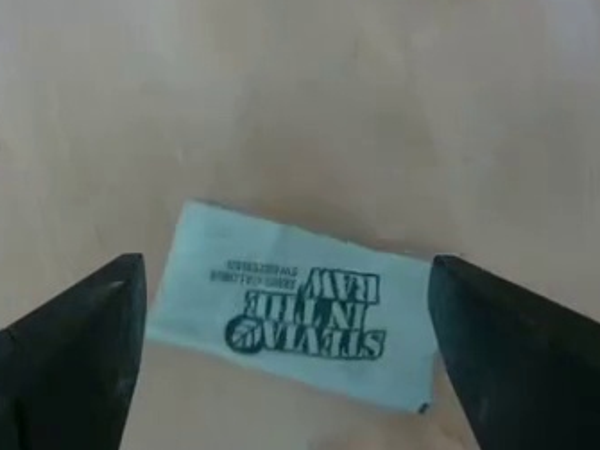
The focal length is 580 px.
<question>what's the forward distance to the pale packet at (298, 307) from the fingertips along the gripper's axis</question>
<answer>0.3 inches</answer>
